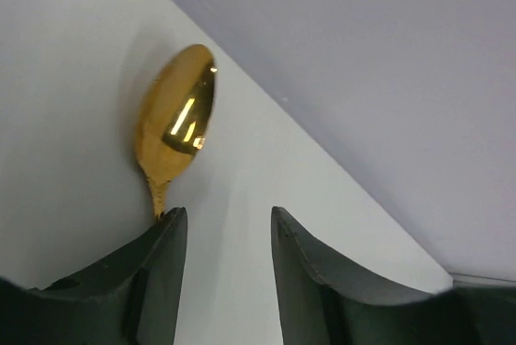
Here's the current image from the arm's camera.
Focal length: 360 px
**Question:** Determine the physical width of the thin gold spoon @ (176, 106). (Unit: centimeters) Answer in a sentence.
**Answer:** The true width of the thin gold spoon @ (176, 106) is 2.6 centimeters.

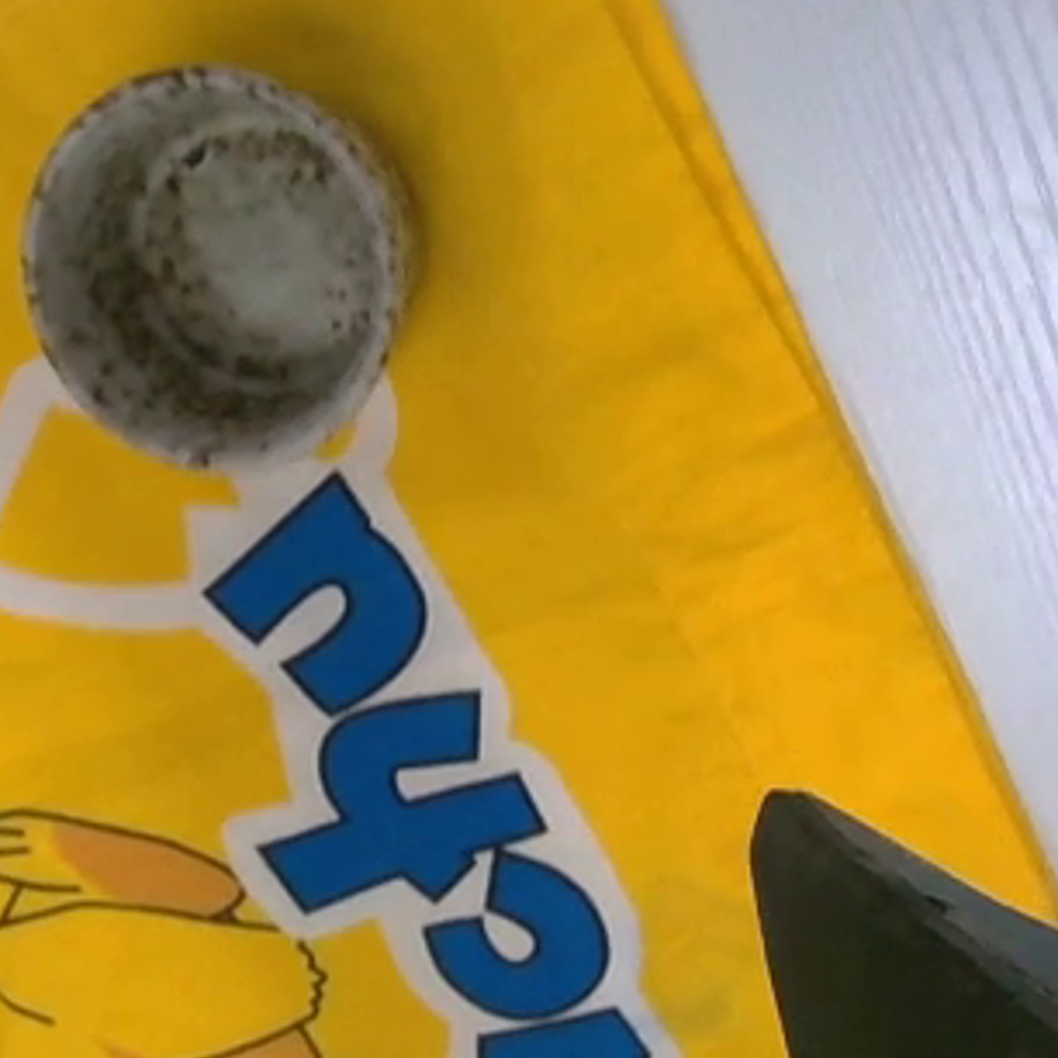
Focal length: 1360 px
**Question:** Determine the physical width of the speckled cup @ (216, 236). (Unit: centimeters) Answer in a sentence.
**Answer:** The true width of the speckled cup @ (216, 236) is 7.0 centimeters.

